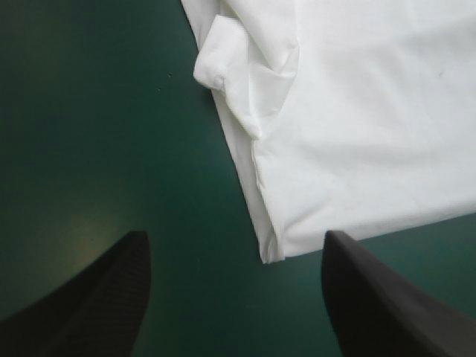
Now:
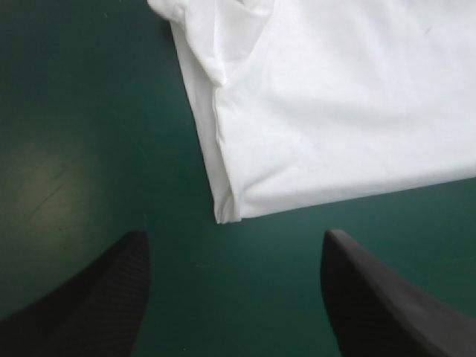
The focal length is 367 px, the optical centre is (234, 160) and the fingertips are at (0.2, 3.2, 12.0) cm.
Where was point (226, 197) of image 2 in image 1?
[270, 237]
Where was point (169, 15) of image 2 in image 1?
[211, 84]
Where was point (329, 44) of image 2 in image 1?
[351, 95]
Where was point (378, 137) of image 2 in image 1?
[405, 174]
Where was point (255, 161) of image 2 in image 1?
[293, 202]
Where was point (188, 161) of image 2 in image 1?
[233, 207]
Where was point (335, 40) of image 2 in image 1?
[355, 91]
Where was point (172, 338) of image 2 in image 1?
out of view
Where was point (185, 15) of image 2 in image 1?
[224, 84]
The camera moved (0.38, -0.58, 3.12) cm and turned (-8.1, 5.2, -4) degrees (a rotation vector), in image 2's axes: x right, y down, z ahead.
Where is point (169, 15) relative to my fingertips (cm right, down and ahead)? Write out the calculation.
Same point in image 1: (211, 84)
Lens distortion: small
Corrected for the turn = (211, 84) rotated by (8.1, -5.2, 4) degrees = (183, 24)
Parallax in x = 183 - 169 = 14 px
Pixels from centre = 183 - 234 = -51 px
Depth = (focal length * move right - pixels from centre * move ahead) / parallax = (367 * 0.38 - (-51) * 3.12) / 14 = (139.46 - (-159.12)) / 14 = 298.58 / 14 = 21.3 cm
Right of the camera = (x - centre x) * depth / focal length = (169 - 234) * 21.3 / 367 = -3.8 cm
Down from the camera = (y - centre y) * depth / focal length = (15 - 160) * 21.3 / 367 = -8.4 cm
From the fingertips = (right, down, depth) - fingertips = (-3.8, -8.4, 21.3) - (0.2, 3.2, 12.0) = (-4.0, -11.6, 9.3) cm
Is that point where the fingertips would close? no
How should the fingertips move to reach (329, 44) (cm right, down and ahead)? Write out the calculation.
Same point in image 1: (351, 95)
Lens distortion: small
Corrected for the turn = (351, 95) rotated by (8.1, -5.2, 4) degrees = (325, 50)
Parallax in y = 50 - 44 = 6 px, too small to triangulate
Depth by eye: about 25.1 cm
Right of the camera = (x - centre x) * depth / focal length = (329 - 234) * 25.1 / 367 = 6.5 cm
Down from the camera = (y - centre y) * depth / focal length = (44 - 160) * 25.1 / 367 = -7.9 cm
From the fingertips = (right, down, depth) - fingertips = (6.5, -7.9, 25.1) - (0.2, 3.2, 12.0) = (6.3, -11.1, 13.1) cm
Is that point where the fingertips would close? no
